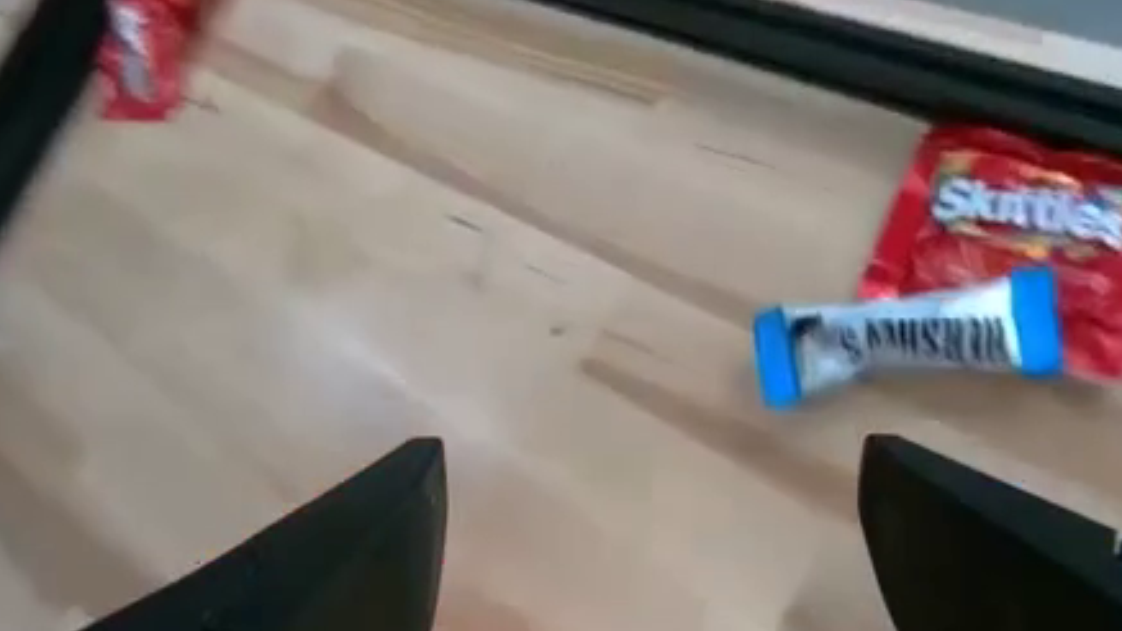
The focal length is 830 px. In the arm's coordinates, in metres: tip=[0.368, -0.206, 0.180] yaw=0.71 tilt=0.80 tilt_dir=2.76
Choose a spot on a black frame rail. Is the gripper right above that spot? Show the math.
Black frame rail: at (776, 16)
Going straight down, the gripper lands at: (868, 556)
Offset right in the image ≈ -0.010 m
Offset up in the image ≈ 0.199 m
Image right, in the arm's axes = (cos(yaw), sin(yaw)) = (cos(0.71), sin(0.71)) = (0.758, 0.652)
Image up, in the arm's axes = (-sin(yaw), cos(yaw)) = (-0.652, 0.758)
Move = offset right × image right + offset up × image up = -0.010 × (0.758, 0.652) + 0.199 × (-0.652, 0.758) = (-0.137, 0.144) m
Target = tip + move = (0.368, -0.206) + (-0.137, 0.144) = (0.231, -0.062) m
Distance to move = √((-0.137)² + 0.144²) = 0.199 m
Lined up (within 0.02 m)? 0.199 ≥ 0.02, so no
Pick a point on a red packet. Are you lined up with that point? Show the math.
Red packet: at (1025, 214)
Going straight down, the gripper lands at: (868, 556)
Offset right in the image ≈ 0.061 m
Offset up in the image ≈ 0.103 m
Image right, in the arm's axes = (cos(yaw), sin(yaw)) = (cos(0.71), sin(0.71)) = (0.758, 0.652)
Image up, in the arm's axes = (-sin(yaw), cos(yaw)) = (-0.652, 0.758)
Move = offset right × image right + offset up × image up = 0.061 × (0.758, 0.652) + 0.103 × (-0.652, 0.758) = (-0.021, 0.118) m
Target = tip + move = (0.368, -0.206) + (-0.021, 0.118) = (0.347, -0.088) m
Distance to move = √((-0.021)² + 0.118²) = 0.120 m
Lined up (within 0.02 m)? 0.120 ≥ 0.02, so no
